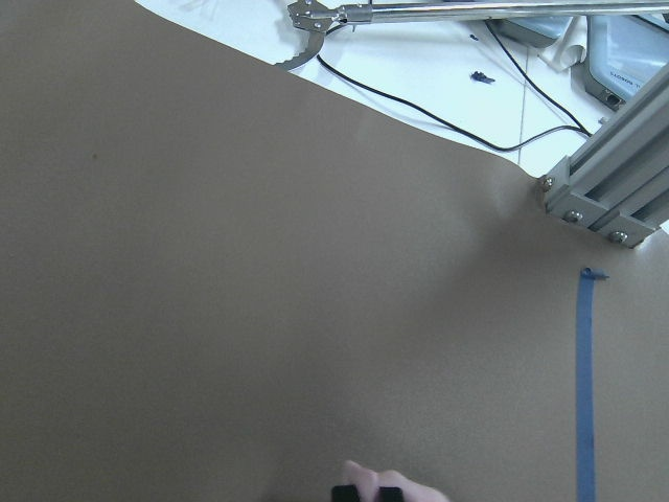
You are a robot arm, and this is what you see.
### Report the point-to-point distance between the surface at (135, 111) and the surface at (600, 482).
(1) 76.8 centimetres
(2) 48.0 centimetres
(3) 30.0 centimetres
(3) 30.0 centimetres

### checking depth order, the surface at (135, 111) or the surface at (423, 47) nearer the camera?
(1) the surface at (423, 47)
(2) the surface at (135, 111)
(2) the surface at (135, 111)

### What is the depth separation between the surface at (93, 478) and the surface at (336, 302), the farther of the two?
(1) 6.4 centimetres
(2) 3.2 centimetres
(1) 6.4 centimetres

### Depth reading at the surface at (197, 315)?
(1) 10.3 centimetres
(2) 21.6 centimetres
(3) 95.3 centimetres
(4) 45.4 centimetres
(2) 21.6 centimetres

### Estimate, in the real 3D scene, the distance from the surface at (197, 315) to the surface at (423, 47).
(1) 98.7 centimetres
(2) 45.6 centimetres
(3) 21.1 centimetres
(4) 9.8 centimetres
(2) 45.6 centimetres

